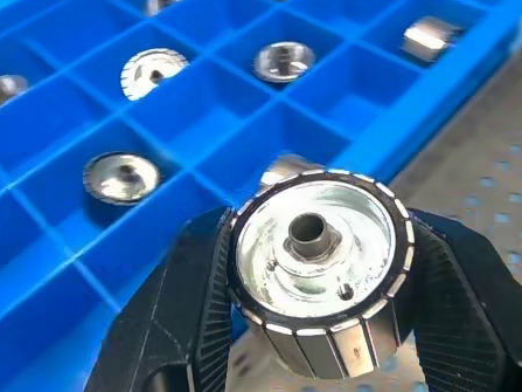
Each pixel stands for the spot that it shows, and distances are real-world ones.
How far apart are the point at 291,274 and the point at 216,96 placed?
0.189m

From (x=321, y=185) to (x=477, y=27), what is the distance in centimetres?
16.9

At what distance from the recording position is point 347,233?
0.085 meters

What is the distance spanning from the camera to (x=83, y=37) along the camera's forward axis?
0.285 m

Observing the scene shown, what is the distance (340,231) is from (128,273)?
0.137m

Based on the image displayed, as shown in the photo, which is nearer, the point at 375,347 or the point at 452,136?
the point at 375,347

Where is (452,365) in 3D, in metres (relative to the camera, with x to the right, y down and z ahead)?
(0.029, 0.026, 0.071)

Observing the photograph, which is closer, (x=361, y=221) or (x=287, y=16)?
(x=361, y=221)

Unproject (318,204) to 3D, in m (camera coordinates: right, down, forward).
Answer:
(0.011, 0.002, 0.093)

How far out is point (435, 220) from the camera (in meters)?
0.083

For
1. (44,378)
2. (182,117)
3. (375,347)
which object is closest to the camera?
(375,347)

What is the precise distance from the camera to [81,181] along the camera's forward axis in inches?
8.72

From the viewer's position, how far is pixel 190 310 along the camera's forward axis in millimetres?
65

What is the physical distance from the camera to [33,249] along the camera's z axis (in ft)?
0.721

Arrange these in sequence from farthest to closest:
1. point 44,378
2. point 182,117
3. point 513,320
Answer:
point 182,117
point 44,378
point 513,320

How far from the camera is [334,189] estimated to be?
0.305 ft

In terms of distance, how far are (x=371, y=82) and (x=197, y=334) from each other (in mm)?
210

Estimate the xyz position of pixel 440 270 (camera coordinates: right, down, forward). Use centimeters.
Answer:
(2.9, 1.2, 7.4)

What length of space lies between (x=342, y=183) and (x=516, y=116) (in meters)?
0.205

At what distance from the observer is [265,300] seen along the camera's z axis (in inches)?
3.24

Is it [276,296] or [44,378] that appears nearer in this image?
[276,296]

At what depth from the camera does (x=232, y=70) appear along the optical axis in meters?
0.235
